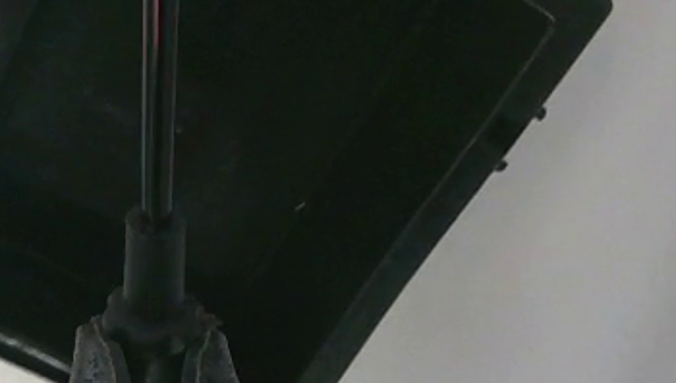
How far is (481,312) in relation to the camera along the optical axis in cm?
31.3

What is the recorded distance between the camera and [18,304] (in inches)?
9.78

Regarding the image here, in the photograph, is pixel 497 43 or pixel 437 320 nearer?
pixel 497 43

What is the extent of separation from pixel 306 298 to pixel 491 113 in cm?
7.6

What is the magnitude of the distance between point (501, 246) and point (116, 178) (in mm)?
135

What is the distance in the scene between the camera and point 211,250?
0.279m

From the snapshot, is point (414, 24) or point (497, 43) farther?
point (414, 24)

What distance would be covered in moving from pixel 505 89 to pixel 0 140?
156 mm

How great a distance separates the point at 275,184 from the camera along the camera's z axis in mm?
276

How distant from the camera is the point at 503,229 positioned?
302 mm

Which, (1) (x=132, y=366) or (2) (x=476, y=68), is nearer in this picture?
(1) (x=132, y=366)

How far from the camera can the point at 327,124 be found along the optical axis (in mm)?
273

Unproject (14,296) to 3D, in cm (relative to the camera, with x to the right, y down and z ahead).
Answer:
(-10.2, 3.3, 24.9)

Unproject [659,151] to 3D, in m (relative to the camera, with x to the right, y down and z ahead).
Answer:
(0.103, -0.012, 0.300)

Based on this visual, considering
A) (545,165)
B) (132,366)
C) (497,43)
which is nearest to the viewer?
(132,366)

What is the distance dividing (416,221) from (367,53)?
79 millimetres

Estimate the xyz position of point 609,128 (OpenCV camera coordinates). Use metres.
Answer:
(0.086, -0.020, 0.294)

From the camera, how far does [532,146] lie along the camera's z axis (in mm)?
291

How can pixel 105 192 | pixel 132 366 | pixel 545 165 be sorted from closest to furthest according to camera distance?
pixel 132 366 → pixel 105 192 → pixel 545 165

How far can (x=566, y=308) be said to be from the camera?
1.043ft

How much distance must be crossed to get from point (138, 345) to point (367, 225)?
112 mm

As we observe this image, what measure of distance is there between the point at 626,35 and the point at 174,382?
215 mm

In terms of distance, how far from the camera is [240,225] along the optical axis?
10.96 inches
